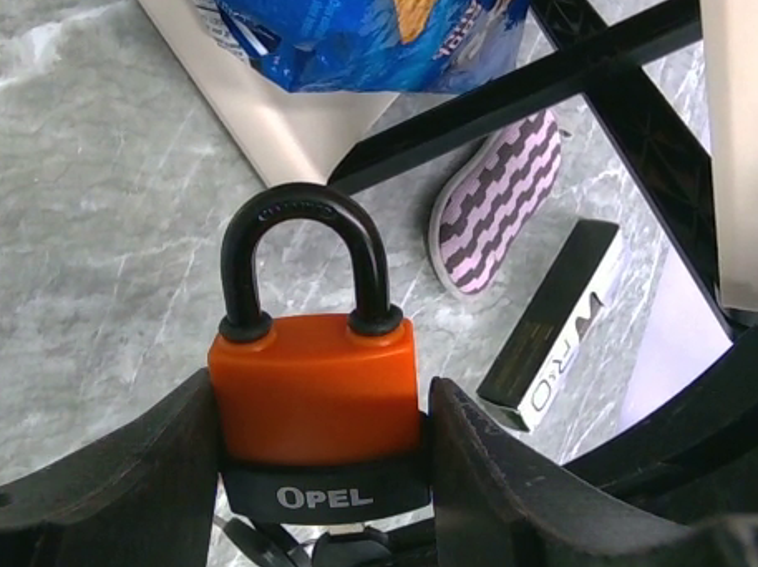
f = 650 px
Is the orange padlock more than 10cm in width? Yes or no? No.
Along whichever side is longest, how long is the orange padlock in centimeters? Around 6.9cm long.
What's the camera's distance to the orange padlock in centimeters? Roughly 12.6cm from the viewpoint.
